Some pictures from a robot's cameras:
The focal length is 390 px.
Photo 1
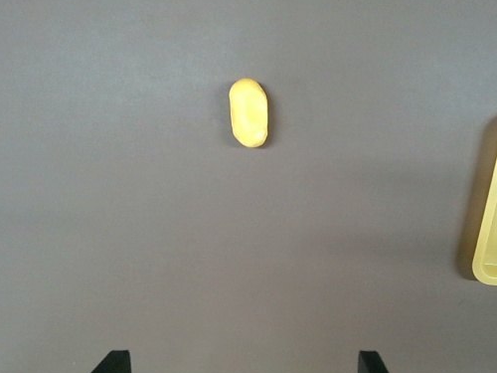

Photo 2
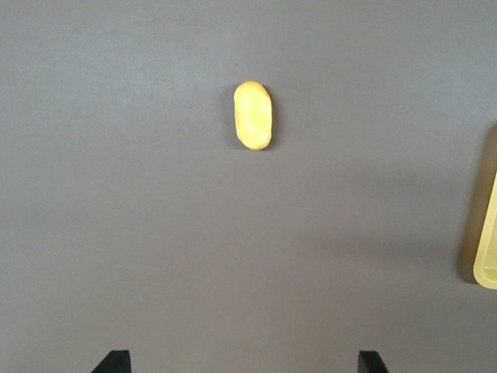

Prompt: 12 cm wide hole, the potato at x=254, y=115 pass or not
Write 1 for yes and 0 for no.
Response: 1

